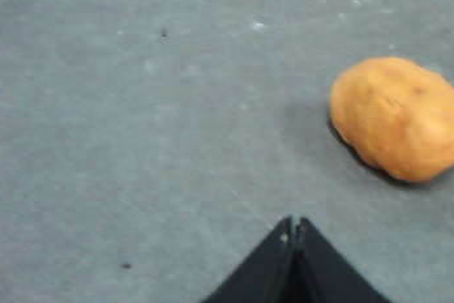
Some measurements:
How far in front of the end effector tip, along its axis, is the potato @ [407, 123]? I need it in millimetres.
About 164 millimetres along the axis.
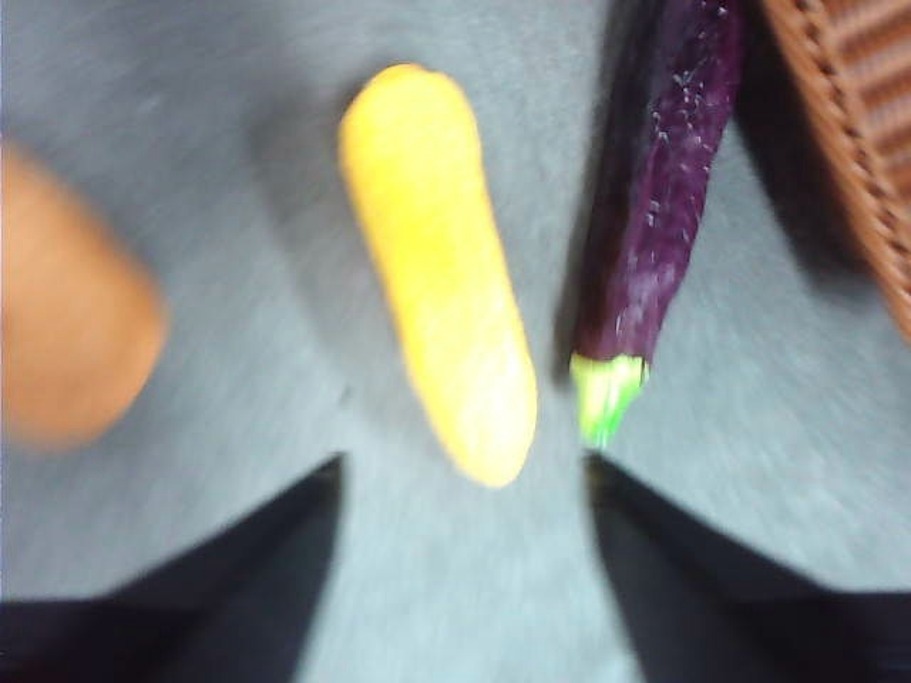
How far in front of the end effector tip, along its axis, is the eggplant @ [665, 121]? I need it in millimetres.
About 133 millimetres along the axis.
